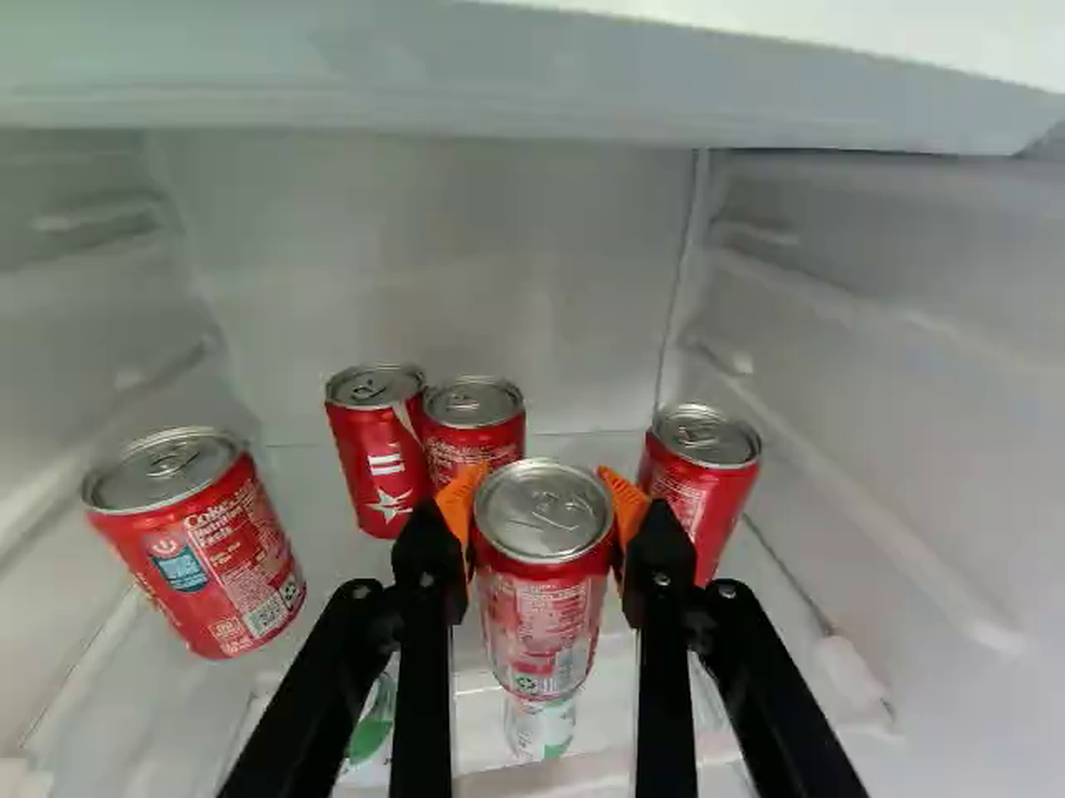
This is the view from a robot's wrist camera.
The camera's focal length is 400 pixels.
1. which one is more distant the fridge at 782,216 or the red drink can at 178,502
I think the fridge.
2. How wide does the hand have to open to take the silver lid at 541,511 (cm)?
roughly 5.2 cm
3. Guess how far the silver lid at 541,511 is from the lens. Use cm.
15.2 cm from the camera.
